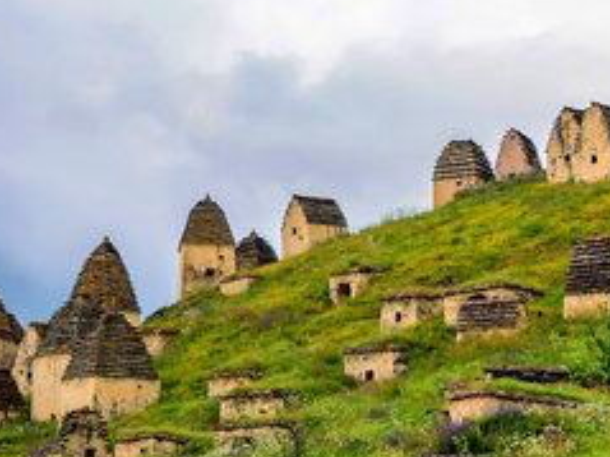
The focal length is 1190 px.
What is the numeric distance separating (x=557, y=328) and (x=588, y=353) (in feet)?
20.6

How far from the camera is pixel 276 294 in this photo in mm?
65245

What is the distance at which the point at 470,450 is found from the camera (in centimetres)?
2551

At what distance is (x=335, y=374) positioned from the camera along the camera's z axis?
4190cm

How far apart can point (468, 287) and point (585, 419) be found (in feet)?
60.5

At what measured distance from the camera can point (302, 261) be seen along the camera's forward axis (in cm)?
7423

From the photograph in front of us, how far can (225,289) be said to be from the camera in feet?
243

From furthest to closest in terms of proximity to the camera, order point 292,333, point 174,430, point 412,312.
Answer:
1. point 292,333
2. point 412,312
3. point 174,430

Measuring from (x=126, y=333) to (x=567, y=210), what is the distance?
2494cm

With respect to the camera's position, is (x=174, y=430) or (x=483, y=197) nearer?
(x=174, y=430)

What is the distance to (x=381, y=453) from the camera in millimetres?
26658

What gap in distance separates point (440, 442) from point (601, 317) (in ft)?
48.5

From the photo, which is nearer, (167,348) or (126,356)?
(126,356)

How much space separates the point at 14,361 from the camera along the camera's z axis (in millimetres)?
64308

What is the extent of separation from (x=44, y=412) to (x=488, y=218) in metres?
28.0

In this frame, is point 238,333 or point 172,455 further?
point 238,333

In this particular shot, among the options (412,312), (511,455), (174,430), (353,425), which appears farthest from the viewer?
(412,312)

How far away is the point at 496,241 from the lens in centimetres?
6001

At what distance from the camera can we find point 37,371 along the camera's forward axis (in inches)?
2099

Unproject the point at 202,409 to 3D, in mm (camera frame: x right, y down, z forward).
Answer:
(-3586, 6268, 41723)

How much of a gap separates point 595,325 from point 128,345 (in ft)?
61.5

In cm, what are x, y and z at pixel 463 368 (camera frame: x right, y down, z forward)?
(461, 413, 3686)

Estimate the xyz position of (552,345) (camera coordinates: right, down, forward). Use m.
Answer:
(7.27, 3.44, 37.24)
